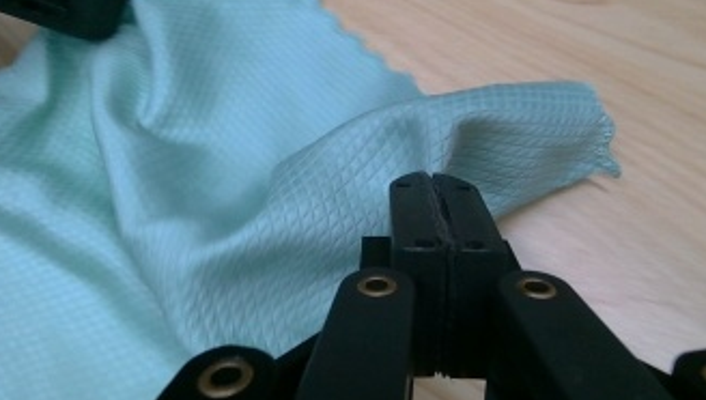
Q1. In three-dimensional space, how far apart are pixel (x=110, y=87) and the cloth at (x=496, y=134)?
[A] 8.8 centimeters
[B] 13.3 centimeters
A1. B

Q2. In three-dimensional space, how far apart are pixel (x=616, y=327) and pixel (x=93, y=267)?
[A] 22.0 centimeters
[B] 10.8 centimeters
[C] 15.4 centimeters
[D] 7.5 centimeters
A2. C

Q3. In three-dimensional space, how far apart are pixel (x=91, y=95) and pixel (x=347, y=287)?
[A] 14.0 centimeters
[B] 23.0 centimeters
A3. A

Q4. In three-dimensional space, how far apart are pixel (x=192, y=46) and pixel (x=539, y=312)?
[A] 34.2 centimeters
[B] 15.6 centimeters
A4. B

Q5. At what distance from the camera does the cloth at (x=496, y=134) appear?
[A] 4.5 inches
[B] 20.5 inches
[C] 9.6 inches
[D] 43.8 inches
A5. A

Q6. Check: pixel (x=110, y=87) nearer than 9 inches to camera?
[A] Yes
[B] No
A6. A

